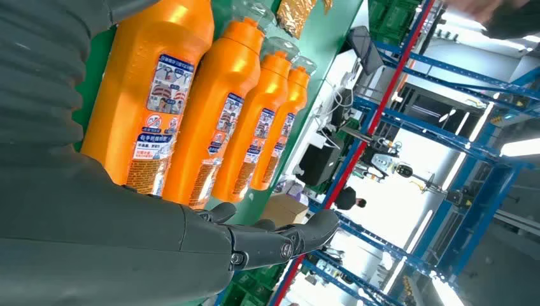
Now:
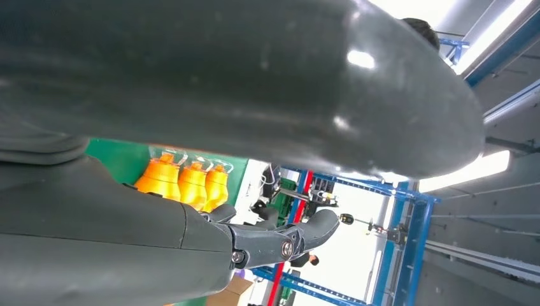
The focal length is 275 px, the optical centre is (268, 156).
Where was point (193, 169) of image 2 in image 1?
[277, 56]
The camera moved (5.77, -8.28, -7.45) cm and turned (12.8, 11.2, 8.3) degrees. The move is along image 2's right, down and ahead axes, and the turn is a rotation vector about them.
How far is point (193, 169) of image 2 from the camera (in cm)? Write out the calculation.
Same point in image 1: (277, 56)
Lens distortion: small
With the camera's turn undone = (277, 56) rotated by (-12.8, -11.2, -8.3) degrees = (214, 124)
Parallax in y = 124 - 169 = -45 px
Pixels from centre = 124 - 156 = -32 px
Depth = (focal length × move down - pixels from centre × move ahead) / parallax = (275 × (-8.28) - (-32) × (-7.45)) / (-45) = (-2277 - 238.4) / (-45) = -2515.4 / (-45) = 55.9 cm
